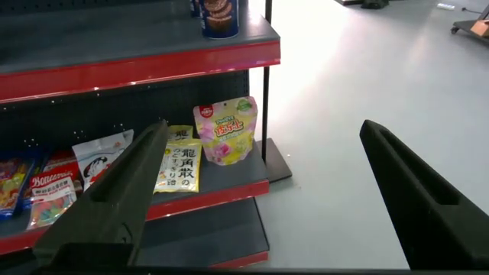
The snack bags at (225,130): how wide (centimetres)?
15.6
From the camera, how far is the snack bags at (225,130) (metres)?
0.684
